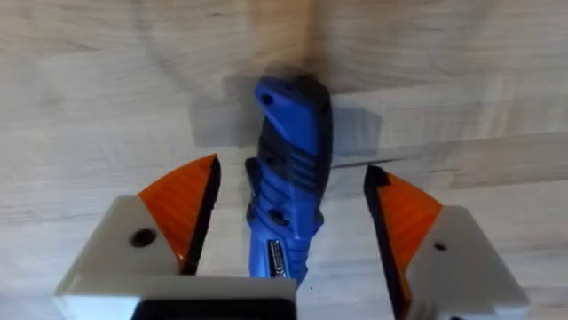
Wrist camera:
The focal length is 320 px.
The screwdriver at x=288, y=181 sits 202 mm from the camera.
Seen from the camera, the spot at x=513, y=49 lies at a depth of 193 mm.
The spot at x=125, y=95 and the spot at x=486, y=226 differ in depth, and the closer of them is the spot at x=125, y=95.
In camera coordinates, the spot at x=384, y=298 has a depth of 338 mm.
In camera coordinates, the spot at x=122, y=67 has a depth of 202 mm.
The distance from the screwdriver at x=288, y=181 to the spot at x=486, y=226 is 190 mm.
Along the camera's viewing axis, the spot at x=59, y=54 is 198 mm out.
A string stretched from the spot at x=59, y=54 to the spot at x=384, y=298 would measure 349 mm.
